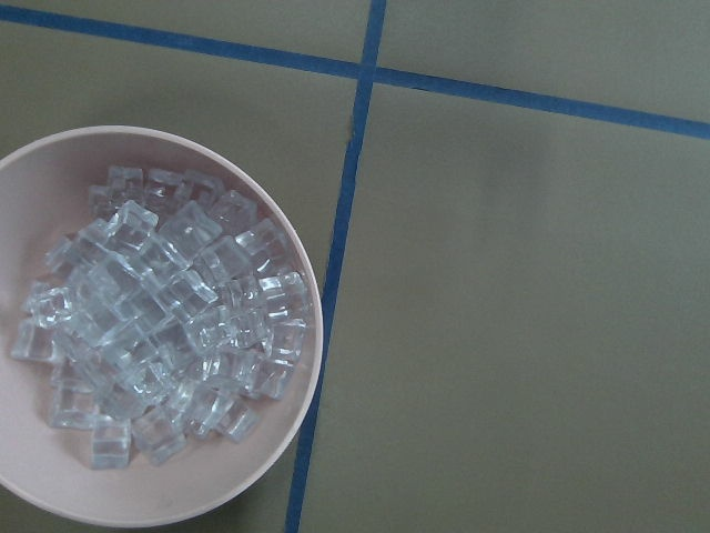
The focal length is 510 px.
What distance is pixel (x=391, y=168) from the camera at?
34.2 centimeters.
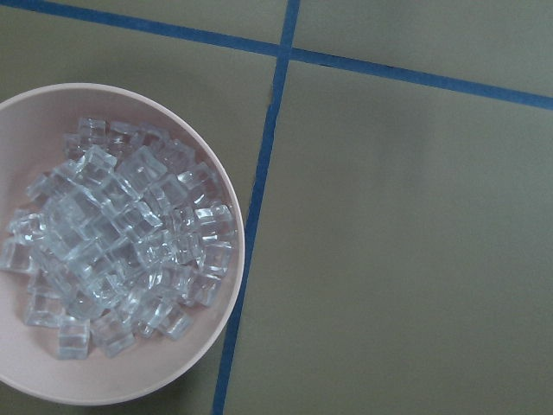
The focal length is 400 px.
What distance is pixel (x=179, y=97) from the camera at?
33.7 centimeters.
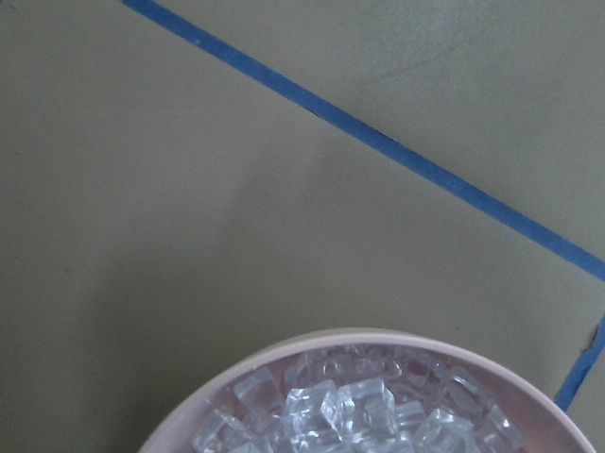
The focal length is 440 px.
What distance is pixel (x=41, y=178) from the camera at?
25.2 centimeters.
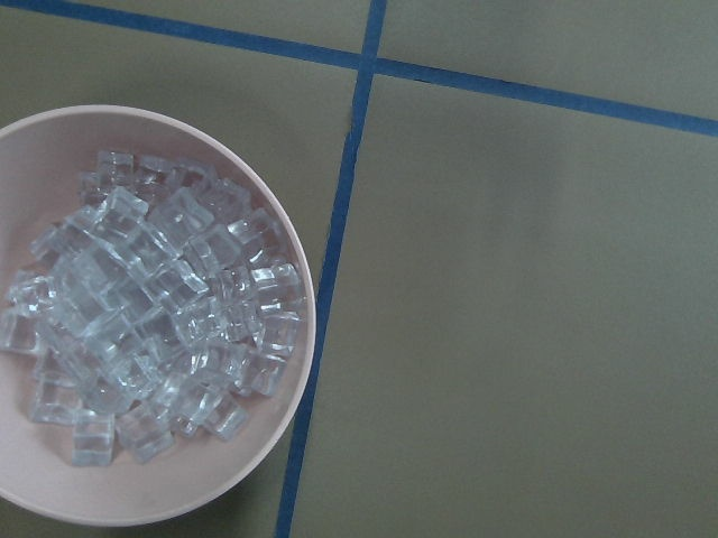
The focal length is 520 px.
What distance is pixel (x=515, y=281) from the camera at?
34.0 centimeters.
